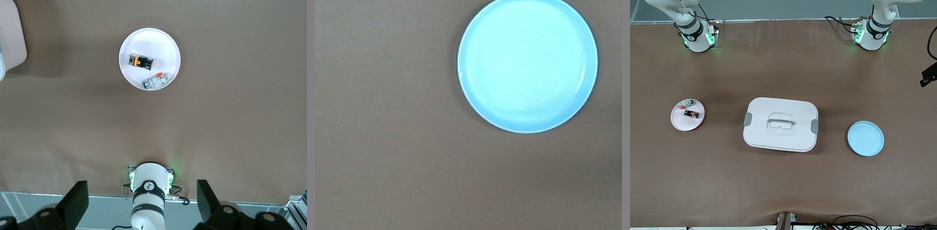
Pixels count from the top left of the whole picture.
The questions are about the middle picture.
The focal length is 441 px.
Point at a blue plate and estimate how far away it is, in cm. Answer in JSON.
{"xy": [529, 63], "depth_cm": 59.4}
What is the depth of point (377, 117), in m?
0.601
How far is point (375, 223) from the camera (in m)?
0.621
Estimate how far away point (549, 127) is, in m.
0.595
